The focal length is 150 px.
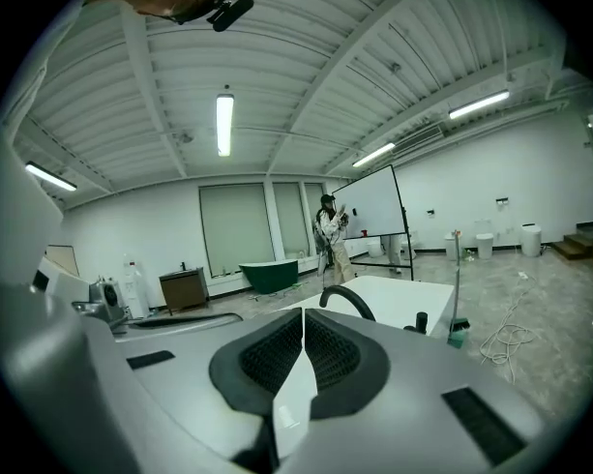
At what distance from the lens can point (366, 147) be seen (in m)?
3.315

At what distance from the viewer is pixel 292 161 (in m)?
4.007

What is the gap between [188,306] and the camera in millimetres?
3042

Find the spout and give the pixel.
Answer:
(349, 299)

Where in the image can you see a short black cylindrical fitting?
[422,322]

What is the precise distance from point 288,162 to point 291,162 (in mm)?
90

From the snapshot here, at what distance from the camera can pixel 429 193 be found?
3.190 metres

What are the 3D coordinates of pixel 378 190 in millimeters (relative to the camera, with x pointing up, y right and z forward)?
(757, 1330, 2105)

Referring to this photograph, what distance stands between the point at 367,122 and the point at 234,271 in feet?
16.826

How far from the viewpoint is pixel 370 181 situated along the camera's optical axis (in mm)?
2210

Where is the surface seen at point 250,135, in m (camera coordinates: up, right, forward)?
(2.205, -1.033, 2.739)

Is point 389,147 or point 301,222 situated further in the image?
point 301,222

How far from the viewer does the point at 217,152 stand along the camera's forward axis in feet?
9.820

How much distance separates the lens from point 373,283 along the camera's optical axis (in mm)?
1175

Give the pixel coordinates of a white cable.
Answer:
[508,340]

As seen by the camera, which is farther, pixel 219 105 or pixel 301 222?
pixel 301 222

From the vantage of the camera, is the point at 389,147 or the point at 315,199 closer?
the point at 389,147

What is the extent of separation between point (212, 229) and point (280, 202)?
215.6cm

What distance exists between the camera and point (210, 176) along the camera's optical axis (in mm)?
3700

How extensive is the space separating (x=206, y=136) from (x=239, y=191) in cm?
180.5
